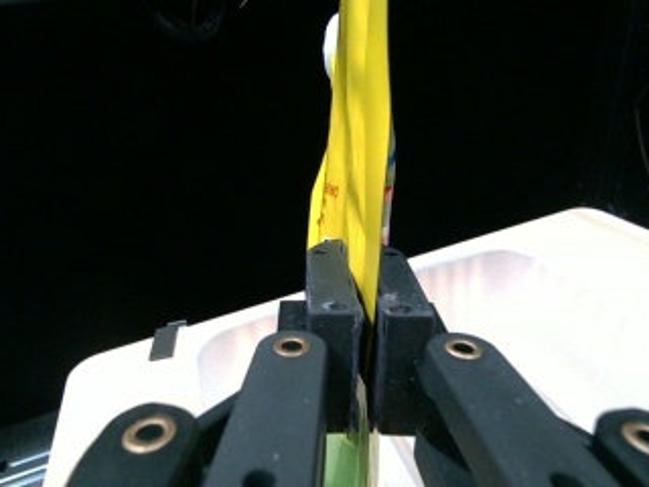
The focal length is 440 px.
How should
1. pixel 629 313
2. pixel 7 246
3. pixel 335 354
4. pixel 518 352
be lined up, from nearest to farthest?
pixel 335 354 < pixel 629 313 < pixel 518 352 < pixel 7 246

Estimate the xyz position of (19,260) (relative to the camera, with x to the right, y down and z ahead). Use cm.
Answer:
(-59.5, 3.3, 83.0)

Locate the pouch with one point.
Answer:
(362,130)

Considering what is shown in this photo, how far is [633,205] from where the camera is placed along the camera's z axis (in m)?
1.227

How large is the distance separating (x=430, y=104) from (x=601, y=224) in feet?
1.984

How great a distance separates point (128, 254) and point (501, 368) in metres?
0.943

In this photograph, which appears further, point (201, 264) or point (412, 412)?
point (201, 264)

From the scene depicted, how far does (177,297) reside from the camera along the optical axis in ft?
3.209

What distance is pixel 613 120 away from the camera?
1.155m

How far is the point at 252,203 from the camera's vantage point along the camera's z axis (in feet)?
3.148

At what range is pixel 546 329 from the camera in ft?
1.029

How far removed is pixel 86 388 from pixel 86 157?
57.1cm

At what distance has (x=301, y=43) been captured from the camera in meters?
0.869

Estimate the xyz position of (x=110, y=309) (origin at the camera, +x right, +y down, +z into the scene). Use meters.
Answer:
(-0.463, 0.142, 0.932)

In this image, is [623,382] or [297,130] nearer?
[623,382]

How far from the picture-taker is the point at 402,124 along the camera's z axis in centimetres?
102.1

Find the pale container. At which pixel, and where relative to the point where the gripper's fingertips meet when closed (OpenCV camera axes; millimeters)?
[538, 305], offset (146, 37, 202)

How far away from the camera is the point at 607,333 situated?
0.881 feet

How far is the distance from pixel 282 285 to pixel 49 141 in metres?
0.571
